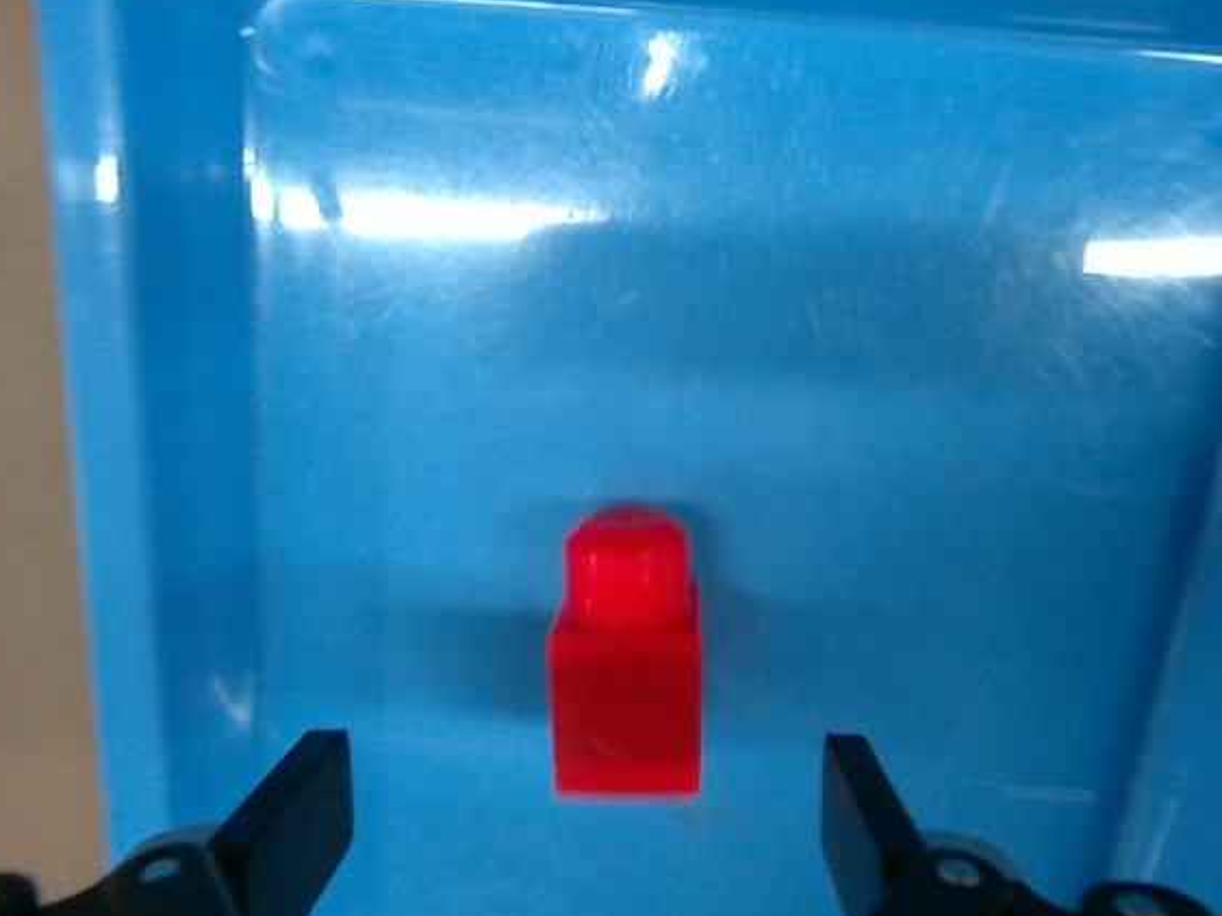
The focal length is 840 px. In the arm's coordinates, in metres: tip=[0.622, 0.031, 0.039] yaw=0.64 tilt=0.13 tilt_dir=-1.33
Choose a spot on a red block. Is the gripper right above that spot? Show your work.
Red block: pixel (624, 639)
Going straight down, the gripper lands at: (589, 766)
Gap right in the image ≈ 0.008 m
Gap up in the image ≈ 0.028 m
Image right, in the arm's axes = (cos(yaw), sin(yaw)) = (cos(0.64), sin(0.64)) = (0.802, 0.597)
Image up, in the arm's axes = (-sin(yaw), cos(yaw)) = (-0.597, 0.802)
Move = gap right * image right + gap up * image up = 0.008 * (0.802, 0.597) + 0.028 * (-0.597, 0.802) = (-0.010, 0.027) m
Goal = tip + move = (0.622, 0.031) + (-0.010, 0.027) = (0.612, 0.058) m
Length of the move = sqrt((-0.010)^2 + 0.027^2) = 0.029 m
Lined up (within 0.02 m)? 0.029 >= 0.02, so no
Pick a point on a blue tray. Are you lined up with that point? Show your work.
Blue tray: pixel (895, 263)
Going straight down, the gripper lands at: (589, 766)
Gap right in the image ≈ 0.065 m
Gap up in the image ≈ 0.099 m
Image right, in the arm's axes = (cos(yaw), sin(yaw)) = (cos(0.64), sin(0.64)) = (0.802, 0.597)
Image up, in the arm's axes = (-sin(yaw), cos(yaw)) = (-0.597, 0.802)
Move = gap right * image right + gap up * image up = 0.065 * (0.802, 0.597) + 0.099 * (-0.597, 0.802) = (-0.007, 0.118) m
Goal = tip + move = (0.622, 0.031) + (-0.007, 0.118) = (0.615, 0.149) m
Length of the move = sqrt((-0.007)^2 + 0.118^2) = 0.118 m
Lined up (within 0.02 m)? 0.118 >= 0.02, so no
